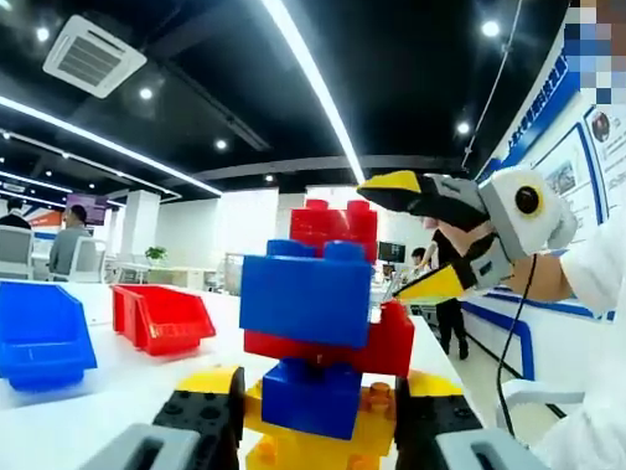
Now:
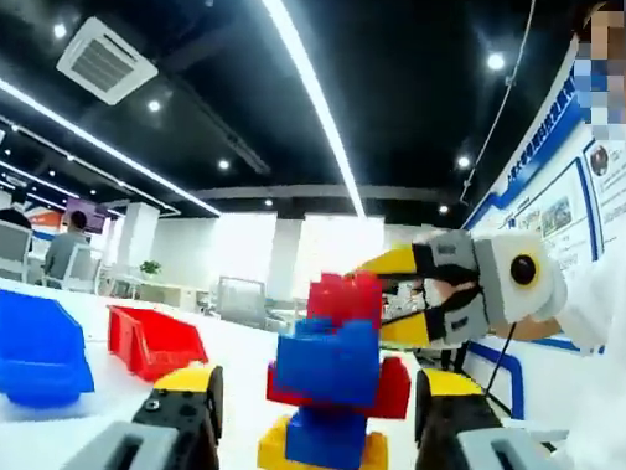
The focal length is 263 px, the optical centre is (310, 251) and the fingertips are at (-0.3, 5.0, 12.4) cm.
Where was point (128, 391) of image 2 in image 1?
[133, 366]
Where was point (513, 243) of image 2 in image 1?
[515, 178]
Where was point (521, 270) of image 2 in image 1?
[525, 200]
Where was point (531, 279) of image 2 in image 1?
[535, 207]
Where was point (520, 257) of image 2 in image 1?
[522, 188]
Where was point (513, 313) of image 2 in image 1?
[527, 241]
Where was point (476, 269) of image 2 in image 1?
[485, 211]
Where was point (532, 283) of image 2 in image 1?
[537, 211]
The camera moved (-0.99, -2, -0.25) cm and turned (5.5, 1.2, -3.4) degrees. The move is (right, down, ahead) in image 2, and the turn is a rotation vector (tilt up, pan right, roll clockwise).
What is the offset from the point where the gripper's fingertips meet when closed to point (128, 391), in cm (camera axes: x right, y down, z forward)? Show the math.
In image 1: (133, 366)
Lens distortion: too large to triangulate
Estimated depth ≈ 22.2 cm
Right of the camera ≈ -21.6 cm
Down from the camera ≈ 16.6 cm
Offset = (right, down, depth) - fingertips = (-21.6, 16.6, 22.2) - (-0.3, 5.0, 12.4) = (-21.3, 11.6, 9.8) cm
Between the fingers? no
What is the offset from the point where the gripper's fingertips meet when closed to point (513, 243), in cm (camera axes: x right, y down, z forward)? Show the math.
In image 1: (515, 178)
Lens distortion: too large to triangulate
Estimated depth ≈ 15.6 cm
Right of the camera ≈ 15.5 cm
Down from the camera ≈ -0.6 cm
Offset = (right, down, depth) - fingertips = (15.5, -0.6, 15.6) - (-0.3, 5.0, 12.4) = (15.8, -5.6, 3.2) cm
Between the fingers? no
